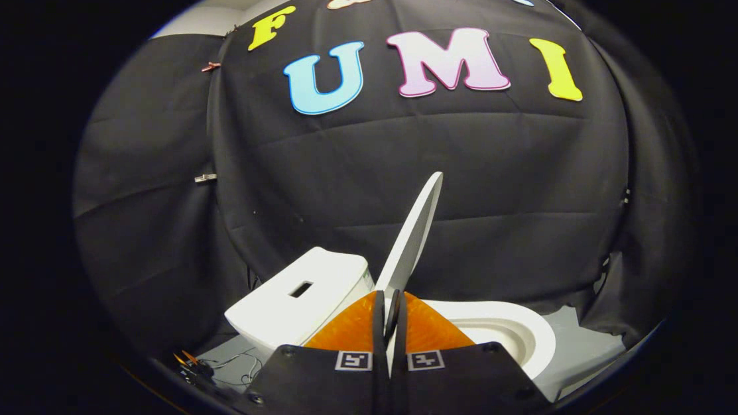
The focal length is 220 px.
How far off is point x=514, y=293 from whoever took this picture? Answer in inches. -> 25.4
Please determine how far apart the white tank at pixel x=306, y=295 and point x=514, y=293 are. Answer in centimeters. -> 75.5
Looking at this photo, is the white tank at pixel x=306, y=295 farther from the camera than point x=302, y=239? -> No.
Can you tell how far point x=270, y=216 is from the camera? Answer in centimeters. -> 89.1
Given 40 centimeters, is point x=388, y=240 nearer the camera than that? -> No.
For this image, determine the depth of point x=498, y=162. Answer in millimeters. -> 556
